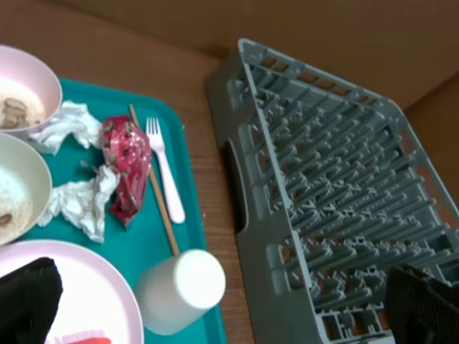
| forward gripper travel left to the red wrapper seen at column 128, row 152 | 28.5 centimeters |
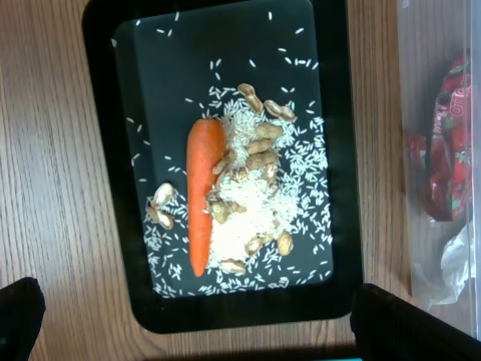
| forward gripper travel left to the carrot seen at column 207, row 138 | 17.3 centimeters |
